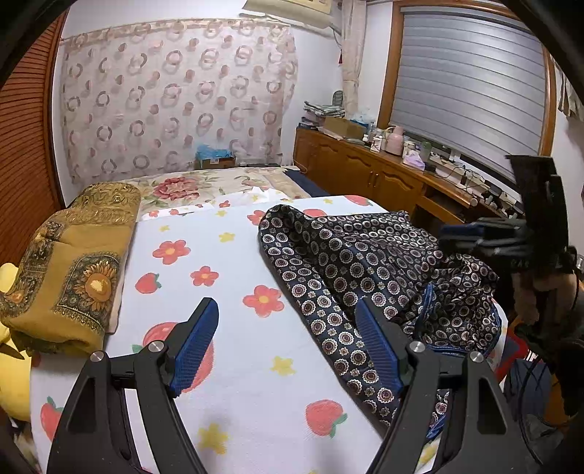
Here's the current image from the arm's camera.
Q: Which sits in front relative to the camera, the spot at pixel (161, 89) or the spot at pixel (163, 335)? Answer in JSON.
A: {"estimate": "spot at pixel (163, 335)"}
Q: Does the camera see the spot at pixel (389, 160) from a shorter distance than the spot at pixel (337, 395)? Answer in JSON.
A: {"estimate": false}
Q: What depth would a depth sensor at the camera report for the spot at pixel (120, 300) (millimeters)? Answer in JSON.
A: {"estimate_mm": 187}
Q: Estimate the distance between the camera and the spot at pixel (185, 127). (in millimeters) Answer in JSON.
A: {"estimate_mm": 1564}
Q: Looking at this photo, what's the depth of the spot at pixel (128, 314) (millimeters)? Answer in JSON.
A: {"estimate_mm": 182}
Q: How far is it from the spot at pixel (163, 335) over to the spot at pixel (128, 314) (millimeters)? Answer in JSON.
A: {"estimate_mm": 51}
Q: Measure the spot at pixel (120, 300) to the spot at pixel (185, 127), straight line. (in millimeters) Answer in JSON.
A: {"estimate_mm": 1843}
